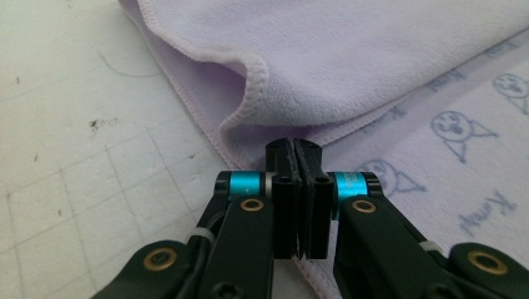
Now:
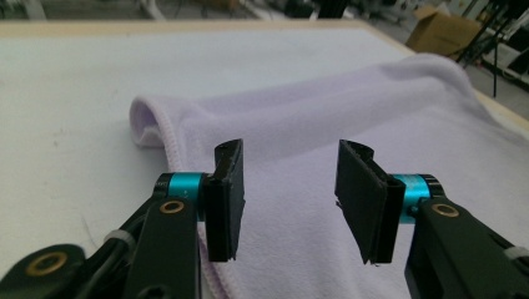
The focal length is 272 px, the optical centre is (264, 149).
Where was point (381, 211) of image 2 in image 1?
on the gripper
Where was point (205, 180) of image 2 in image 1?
on the gripper
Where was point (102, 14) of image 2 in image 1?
out of view
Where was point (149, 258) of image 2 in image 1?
on the gripper
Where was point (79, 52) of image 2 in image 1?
out of view
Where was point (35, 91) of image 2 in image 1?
out of view
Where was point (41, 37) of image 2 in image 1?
out of view
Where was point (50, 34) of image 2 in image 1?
out of view
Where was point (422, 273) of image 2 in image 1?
on the gripper
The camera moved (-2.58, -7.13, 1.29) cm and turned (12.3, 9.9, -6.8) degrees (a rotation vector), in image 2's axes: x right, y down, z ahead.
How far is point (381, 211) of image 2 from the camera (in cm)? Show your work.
In image 1: it moves with the camera, so can't triangulate
Depth by eye ~ 7.1 cm
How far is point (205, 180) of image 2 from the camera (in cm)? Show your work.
In image 1: it moves with the camera, so can't triangulate
Depth by eye ~ 7.5 cm
